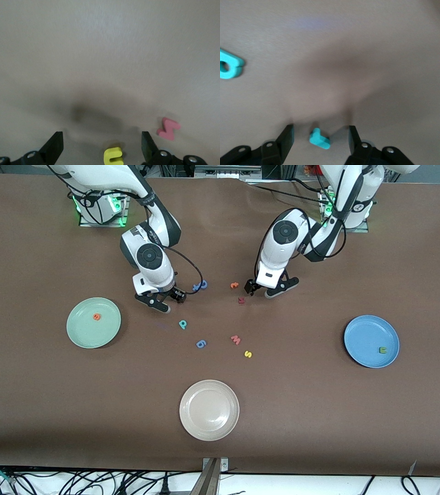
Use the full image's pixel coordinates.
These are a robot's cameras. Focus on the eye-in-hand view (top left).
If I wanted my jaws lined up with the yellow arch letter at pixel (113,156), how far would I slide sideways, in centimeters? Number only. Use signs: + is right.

1.3

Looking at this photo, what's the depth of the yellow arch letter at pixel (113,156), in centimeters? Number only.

16.1

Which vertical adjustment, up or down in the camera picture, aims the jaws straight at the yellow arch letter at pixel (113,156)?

down

